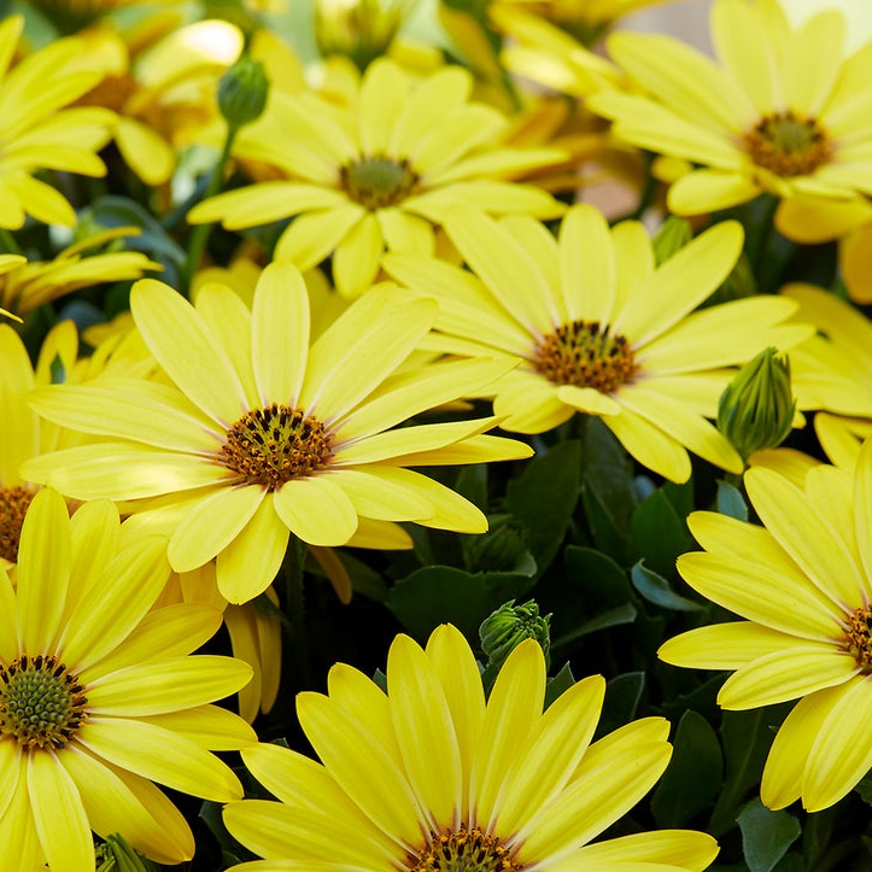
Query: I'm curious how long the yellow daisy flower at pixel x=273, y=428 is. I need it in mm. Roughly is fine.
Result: 62
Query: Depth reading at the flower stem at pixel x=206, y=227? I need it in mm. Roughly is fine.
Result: 458
